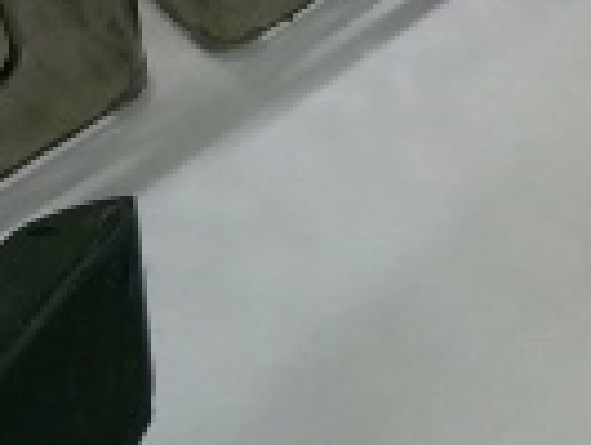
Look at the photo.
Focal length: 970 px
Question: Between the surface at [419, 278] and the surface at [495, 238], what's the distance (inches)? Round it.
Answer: Close to 1 in.

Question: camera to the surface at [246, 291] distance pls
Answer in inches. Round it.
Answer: 9 in.

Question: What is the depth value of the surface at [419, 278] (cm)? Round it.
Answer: The depth is 22 cm.

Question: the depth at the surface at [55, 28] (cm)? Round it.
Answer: Maybe 21 cm.

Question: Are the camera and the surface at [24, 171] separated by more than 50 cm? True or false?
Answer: False

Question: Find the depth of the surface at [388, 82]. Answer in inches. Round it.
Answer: Approximately 10 in.

